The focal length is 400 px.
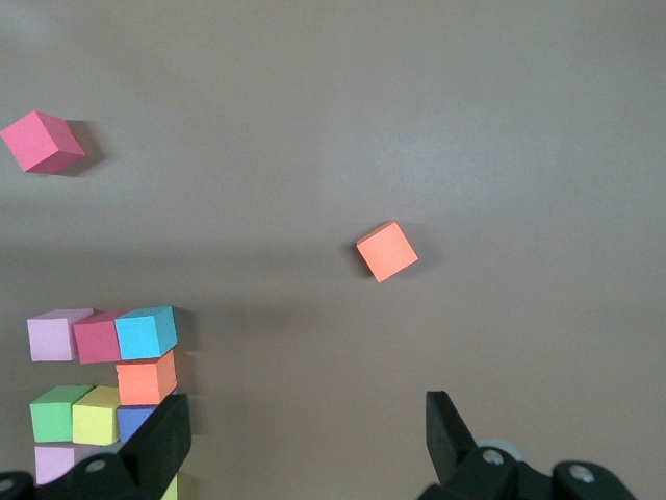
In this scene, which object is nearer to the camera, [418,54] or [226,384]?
[418,54]

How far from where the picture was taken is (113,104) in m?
0.589

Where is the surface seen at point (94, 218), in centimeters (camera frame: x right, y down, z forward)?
(-36.9, -5.1, 61.1)

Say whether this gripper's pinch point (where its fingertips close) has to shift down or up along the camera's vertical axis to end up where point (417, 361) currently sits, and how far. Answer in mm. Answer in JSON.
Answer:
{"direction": "down", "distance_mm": 110}

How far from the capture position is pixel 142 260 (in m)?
0.617

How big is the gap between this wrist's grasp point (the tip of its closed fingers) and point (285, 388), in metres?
0.499

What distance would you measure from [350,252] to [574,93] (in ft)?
1.283

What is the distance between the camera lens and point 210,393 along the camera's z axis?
25.15 inches

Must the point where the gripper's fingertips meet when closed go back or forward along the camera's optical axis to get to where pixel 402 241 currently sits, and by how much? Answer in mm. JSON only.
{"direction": "forward", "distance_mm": 376}

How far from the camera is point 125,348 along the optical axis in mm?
570

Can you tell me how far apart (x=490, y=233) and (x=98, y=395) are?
64.5cm

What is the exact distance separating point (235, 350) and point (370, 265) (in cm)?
25.9

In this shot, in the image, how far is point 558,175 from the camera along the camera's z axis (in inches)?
22.79

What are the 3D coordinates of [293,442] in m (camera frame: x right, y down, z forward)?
(-0.066, 0.306, 0.644)

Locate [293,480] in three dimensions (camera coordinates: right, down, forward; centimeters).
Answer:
(-6.8, 37.3, 65.2)

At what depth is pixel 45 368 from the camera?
0.643 m

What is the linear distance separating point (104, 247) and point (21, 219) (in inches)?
5.33

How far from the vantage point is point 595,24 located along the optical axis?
1.812 feet

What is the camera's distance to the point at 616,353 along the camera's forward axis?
0.606 metres

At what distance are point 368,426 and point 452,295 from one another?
0.808ft

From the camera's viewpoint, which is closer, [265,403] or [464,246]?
[464,246]

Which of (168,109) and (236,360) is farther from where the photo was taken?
(236,360)

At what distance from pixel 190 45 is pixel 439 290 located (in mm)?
510

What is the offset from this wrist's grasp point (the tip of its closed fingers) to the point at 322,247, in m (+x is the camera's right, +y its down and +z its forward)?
(-0.009, -0.066, 0.440)

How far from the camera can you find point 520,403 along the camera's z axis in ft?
2.040
